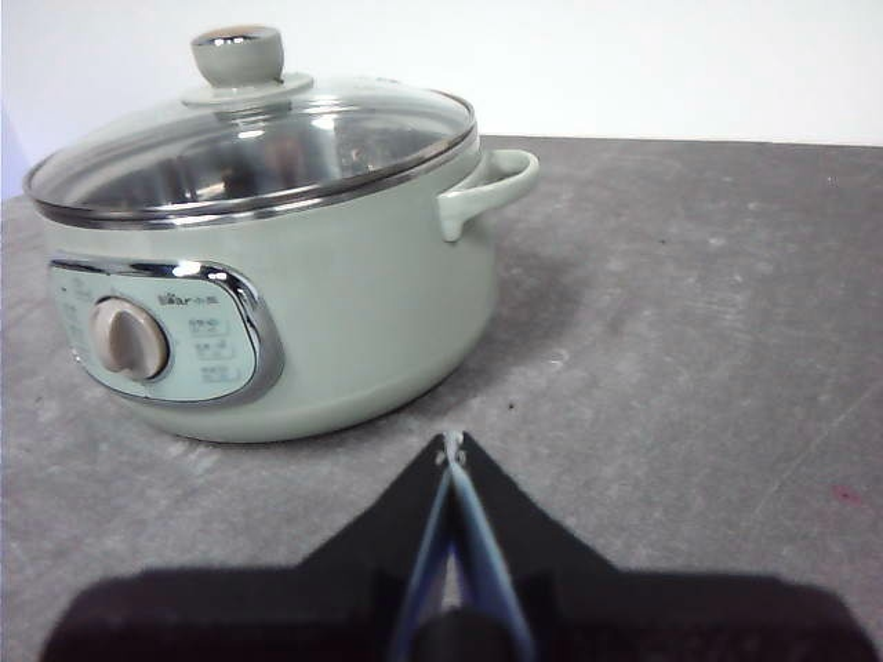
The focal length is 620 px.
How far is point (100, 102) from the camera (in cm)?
112.7
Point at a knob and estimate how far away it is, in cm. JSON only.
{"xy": [130, 341], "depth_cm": 27.3}
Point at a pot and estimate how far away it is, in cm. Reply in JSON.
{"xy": [271, 244], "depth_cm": 26.2}
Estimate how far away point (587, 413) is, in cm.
33.4
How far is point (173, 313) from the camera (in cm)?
26.7
